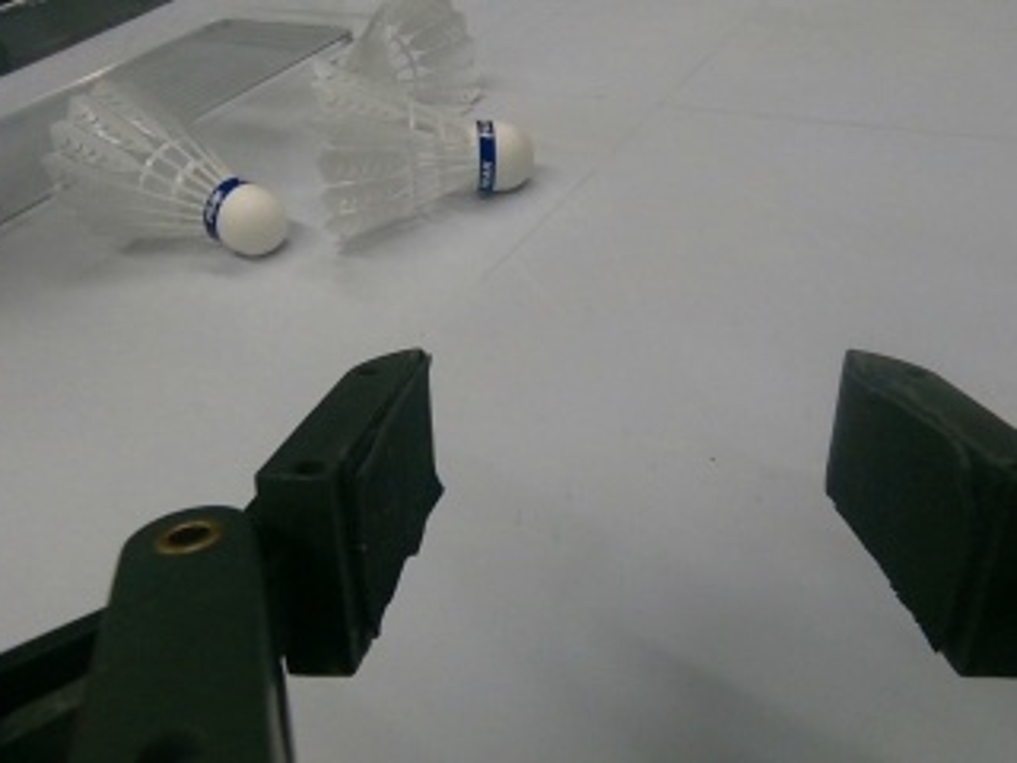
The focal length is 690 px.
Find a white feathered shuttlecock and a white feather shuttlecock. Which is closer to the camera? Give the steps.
White feathered shuttlecock: at (411, 52), depth ≈ 32.5 cm
White feather shuttlecock: at (408, 154), depth ≈ 24.1 cm
Depths: 24.1 < 32.5
Answer: white feather shuttlecock
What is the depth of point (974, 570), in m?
0.07
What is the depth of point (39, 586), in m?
0.17
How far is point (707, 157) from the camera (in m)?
0.27
